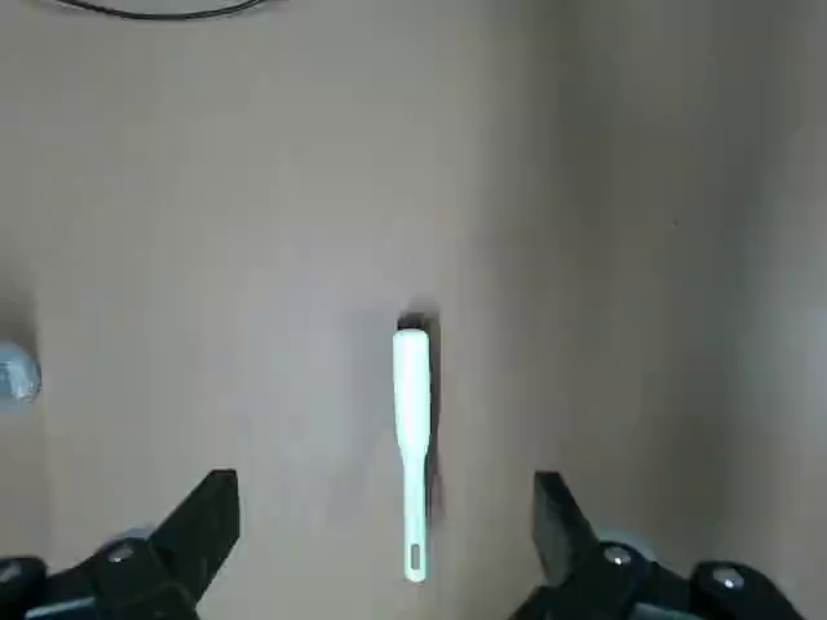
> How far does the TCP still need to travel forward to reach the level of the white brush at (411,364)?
Looks like 15.1 inches.
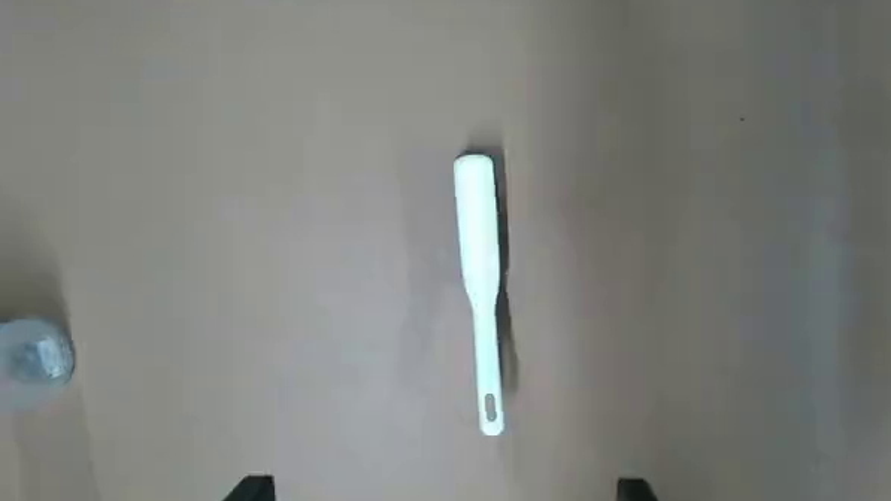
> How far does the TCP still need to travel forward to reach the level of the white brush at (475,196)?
Looks like 16.8 inches.
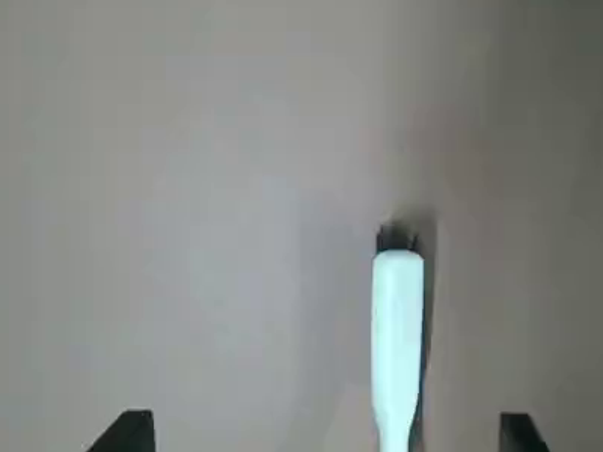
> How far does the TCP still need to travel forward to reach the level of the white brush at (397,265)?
Looks like 11.1 inches.
